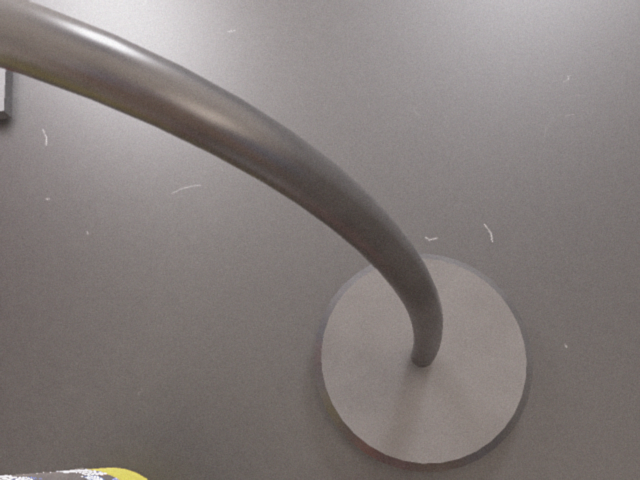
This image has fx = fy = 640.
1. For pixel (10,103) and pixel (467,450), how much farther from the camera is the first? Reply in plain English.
I'd say 11.4 centimetres.
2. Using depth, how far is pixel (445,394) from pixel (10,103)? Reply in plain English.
37.9 centimetres or so.
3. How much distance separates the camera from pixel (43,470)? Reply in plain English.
I'd estimate 39.8 centimetres.
